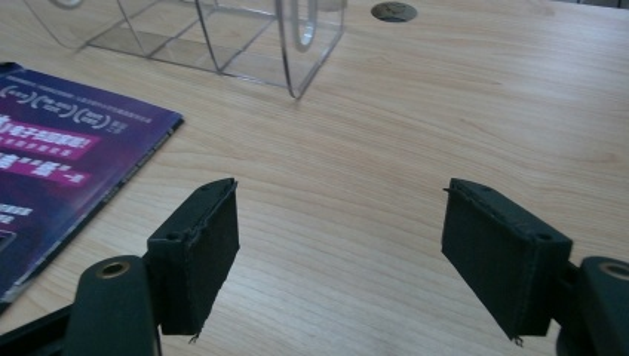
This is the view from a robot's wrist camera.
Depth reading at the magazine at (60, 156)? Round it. It's roughly 21 centimetres from the lens.
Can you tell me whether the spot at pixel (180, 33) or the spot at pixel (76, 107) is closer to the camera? The spot at pixel (76, 107), I think.
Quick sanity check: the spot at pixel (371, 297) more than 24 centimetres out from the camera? No
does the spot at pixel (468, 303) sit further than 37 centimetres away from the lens No
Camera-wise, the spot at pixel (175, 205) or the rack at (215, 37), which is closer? The spot at pixel (175, 205).
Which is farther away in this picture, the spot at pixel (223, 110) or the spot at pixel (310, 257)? That would be the spot at pixel (223, 110).
